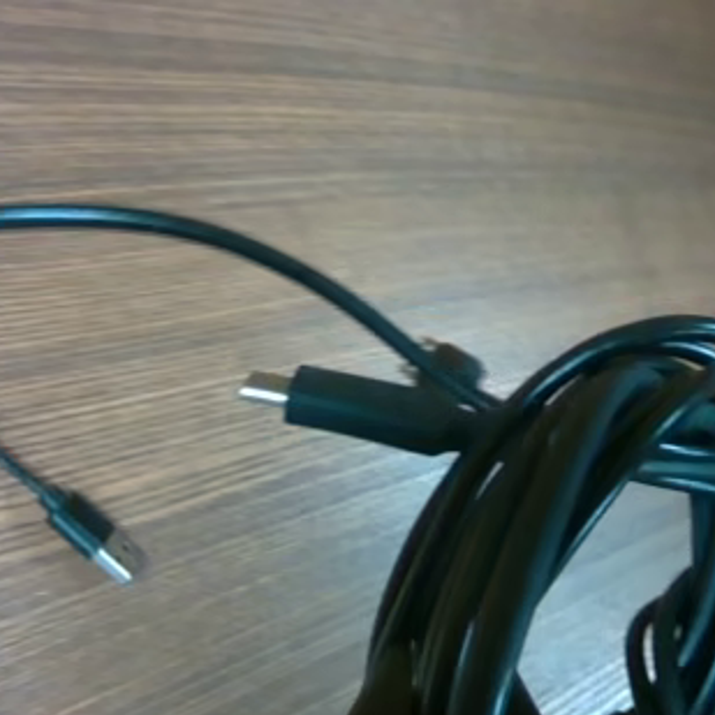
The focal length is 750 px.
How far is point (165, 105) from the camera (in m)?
0.266
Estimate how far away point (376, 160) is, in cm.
31.9
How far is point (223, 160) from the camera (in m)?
0.276
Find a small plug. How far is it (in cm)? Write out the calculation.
Pixel: (86, 528)
Edge pixels: (51, 497), (136, 572)
Size in pixels = √((136 - 51)² + (572 - 497)²) = 113 px
Actual size ≈ 3.4 cm
Distance from the camera = focal length · actual size / size in pixels = 750 · 3.4 / 113 = 22.6 cm
